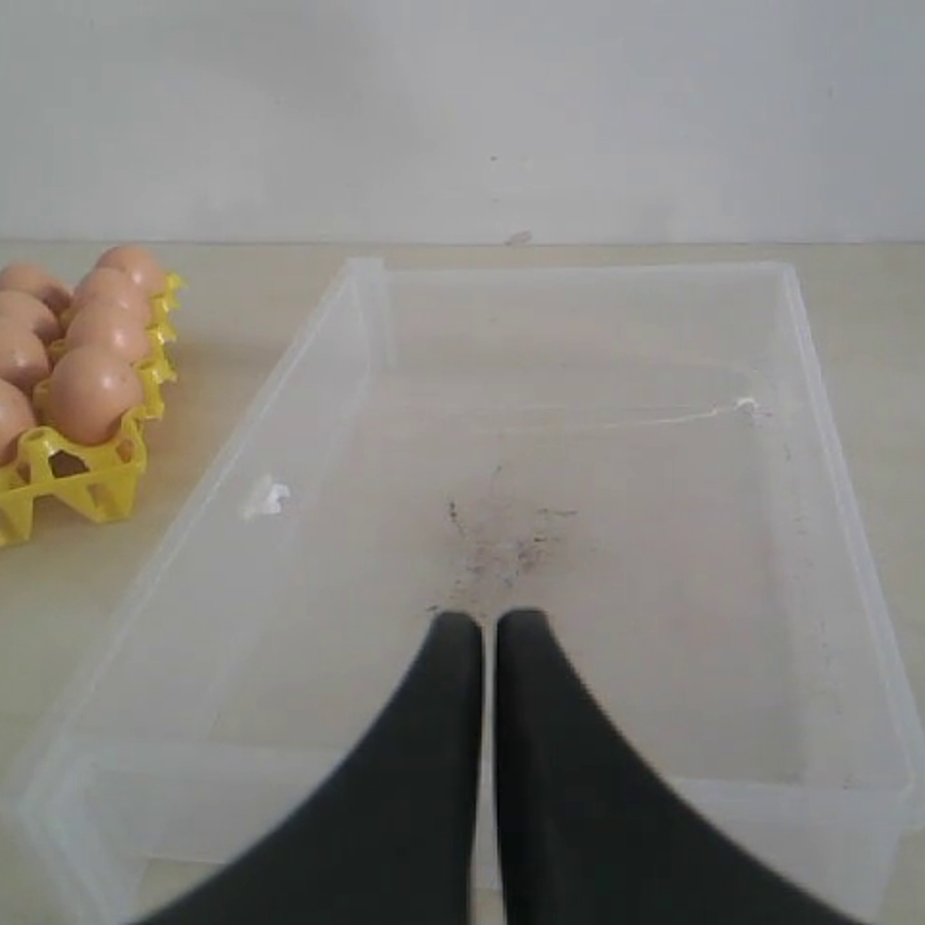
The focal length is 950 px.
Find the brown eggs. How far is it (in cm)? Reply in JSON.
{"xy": [91, 392], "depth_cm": 47.0}
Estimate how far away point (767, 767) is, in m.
0.31
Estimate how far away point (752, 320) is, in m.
0.52
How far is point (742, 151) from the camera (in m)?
0.62
